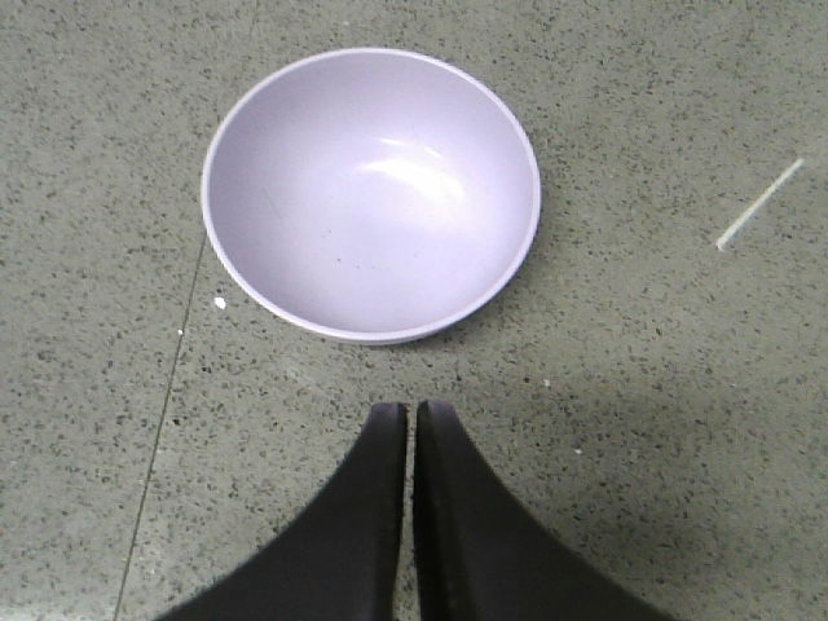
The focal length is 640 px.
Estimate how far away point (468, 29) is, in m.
0.362
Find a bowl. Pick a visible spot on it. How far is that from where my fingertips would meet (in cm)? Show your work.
Where the fingertips would meet: pixel (415, 450), depth ≈ 12.0 cm
Bowl: pixel (371, 180), depth ≈ 30.4 cm
Forward = object depth − fingertip depth = 30.4 − 12.0 = 18.4 cm
Right of the fingertips ≈ -2.0 cm
Down from the fingertips ≈ -8.2 cm
Total distance = √(forward² + right² + down²) = √(18.4² + (-2.0)² + (-8.2)²) = 20.2 cm
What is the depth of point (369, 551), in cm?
7.1
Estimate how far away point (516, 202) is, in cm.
26.3
